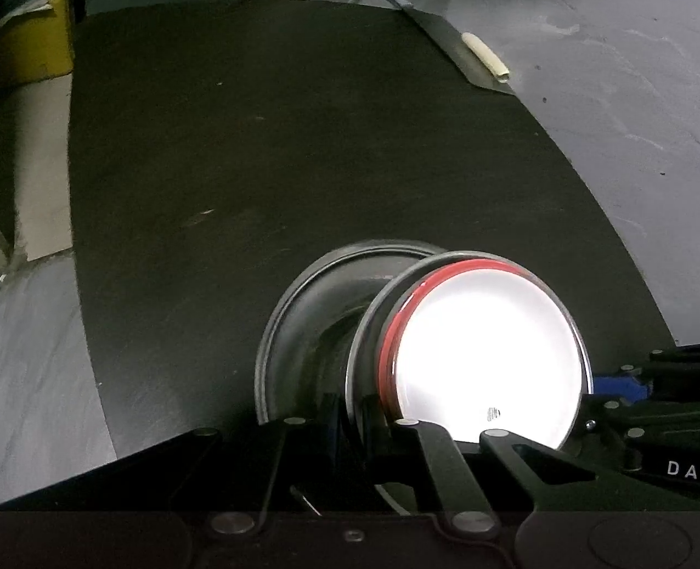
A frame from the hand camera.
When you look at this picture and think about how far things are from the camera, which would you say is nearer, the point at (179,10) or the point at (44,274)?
the point at (179,10)
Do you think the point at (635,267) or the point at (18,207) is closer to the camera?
the point at (635,267)
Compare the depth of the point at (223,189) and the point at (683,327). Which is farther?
the point at (683,327)
